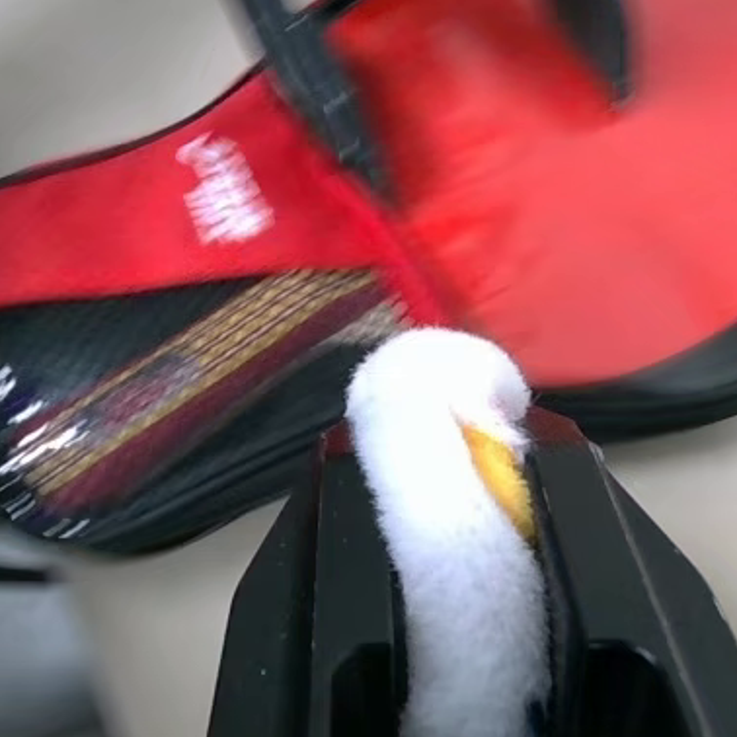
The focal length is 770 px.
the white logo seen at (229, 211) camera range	22 cm
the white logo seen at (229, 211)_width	2 cm
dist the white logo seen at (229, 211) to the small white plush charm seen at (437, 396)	16 cm
